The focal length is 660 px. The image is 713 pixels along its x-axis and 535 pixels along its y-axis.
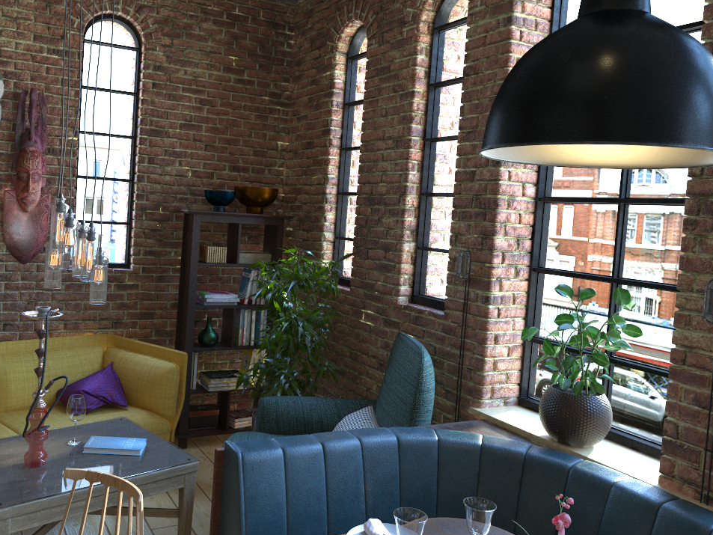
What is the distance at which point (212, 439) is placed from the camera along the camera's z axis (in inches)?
189

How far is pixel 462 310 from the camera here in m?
3.36

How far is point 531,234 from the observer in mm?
3321

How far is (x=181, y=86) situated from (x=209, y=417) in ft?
7.88

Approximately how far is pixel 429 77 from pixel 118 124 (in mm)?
2236

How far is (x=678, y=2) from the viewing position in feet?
9.03

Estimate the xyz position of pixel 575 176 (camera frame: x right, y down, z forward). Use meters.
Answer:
(1.01, -0.43, 3.16)

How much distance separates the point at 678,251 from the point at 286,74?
3.26 meters

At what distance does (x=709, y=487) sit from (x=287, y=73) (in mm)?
3900

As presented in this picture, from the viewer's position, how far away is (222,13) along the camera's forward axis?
4.72m

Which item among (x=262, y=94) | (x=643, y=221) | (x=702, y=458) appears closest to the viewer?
(x=702, y=458)

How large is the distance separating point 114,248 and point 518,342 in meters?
2.87

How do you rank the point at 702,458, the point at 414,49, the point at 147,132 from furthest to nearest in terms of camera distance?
the point at 147,132, the point at 414,49, the point at 702,458

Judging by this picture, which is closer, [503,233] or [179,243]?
[503,233]

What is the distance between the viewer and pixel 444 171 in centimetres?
372

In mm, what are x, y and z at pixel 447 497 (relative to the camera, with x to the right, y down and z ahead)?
(358, 914, 2711)

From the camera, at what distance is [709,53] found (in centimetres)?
137

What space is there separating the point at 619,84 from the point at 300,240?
3689 mm

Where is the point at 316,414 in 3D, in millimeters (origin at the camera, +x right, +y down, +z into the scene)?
(-220, 799, 3619)

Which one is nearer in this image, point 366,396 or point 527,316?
point 527,316

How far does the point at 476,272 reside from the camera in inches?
129

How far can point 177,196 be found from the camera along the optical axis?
4683 mm

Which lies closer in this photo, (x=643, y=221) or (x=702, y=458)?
(x=702, y=458)
